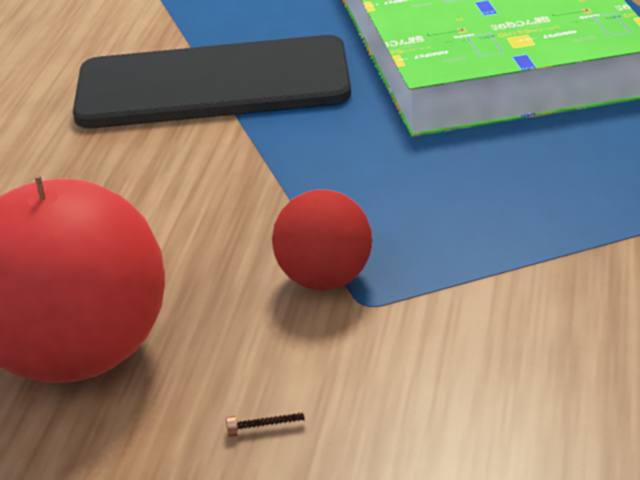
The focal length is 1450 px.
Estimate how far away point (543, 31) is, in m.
0.753
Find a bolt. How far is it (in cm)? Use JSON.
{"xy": [260, 422], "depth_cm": 55.1}
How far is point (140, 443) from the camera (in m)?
0.553
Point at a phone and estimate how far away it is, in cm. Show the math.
Position in the image: (211, 81)
Edges: (75, 94), (347, 68)
Span in the image = √((347 - 75)² + (94 - 68)²) = 273 px
True span ≈ 14.6 cm
Distance from the camera = focal length × true span / span in the image = 1450 × 14.6 / 273 = 77.5 cm
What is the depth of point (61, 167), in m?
0.731
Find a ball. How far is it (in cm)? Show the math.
Position in the image: (322, 239)
Edges: (322, 189), (322, 289)
Span in the image = 289 - 189 = 100 px
True span ≈ 4.2 cm
Distance from the camera = focal length × true span / span in the image = 1450 × 4.2 / 100 = 60.9 cm
